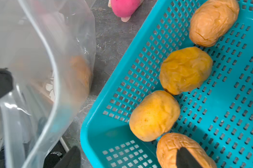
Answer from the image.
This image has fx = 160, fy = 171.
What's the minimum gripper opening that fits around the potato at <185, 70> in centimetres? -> Looks like 8.4 cm.
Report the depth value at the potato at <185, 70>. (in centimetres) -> It's roughly 24.9 cm from the lens.
